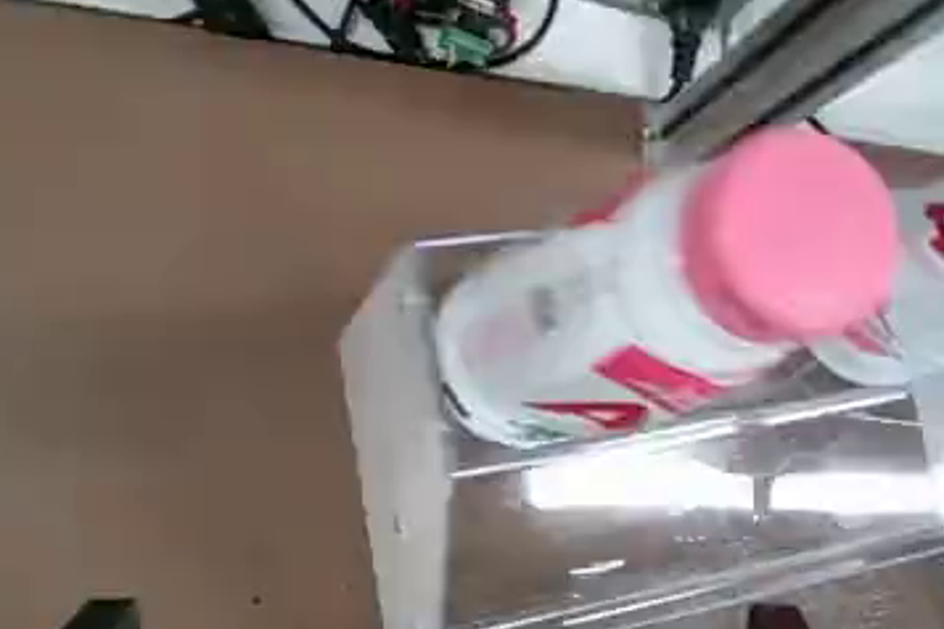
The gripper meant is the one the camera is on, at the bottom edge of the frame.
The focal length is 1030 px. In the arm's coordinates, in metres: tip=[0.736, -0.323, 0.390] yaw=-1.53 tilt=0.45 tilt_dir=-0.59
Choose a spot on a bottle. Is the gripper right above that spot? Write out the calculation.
Bottle: pixel (683, 286)
Going straight down, the gripper lands at: (293, 553)
Gap right in the picture ~ 0.063 m
Gap up in the picture ~ 0.066 m
Picture right, in the arm's axes = (cos(yaw), sin(yaw)) = (cos(-1.53), sin(-1.53)) = (0.041, -0.999)
Picture up, in the arm's axes = (-sin(yaw), cos(yaw)) = (0.999, 0.041)
Move = gap right * picture right + gap up * picture up = 0.063 * (0.041, -0.999) + 0.066 * (0.999, 0.041) = (0.069, -0.060) m
Target = tip + move = (0.736, -0.323) + (0.069, -0.060) = (0.805, -0.383) m
Length of the move = sqrt(0.069**2 + (-0.060)**2) = 0.091 m
Lined up (within 0.02 m)? 0.091 >= 0.02, so no
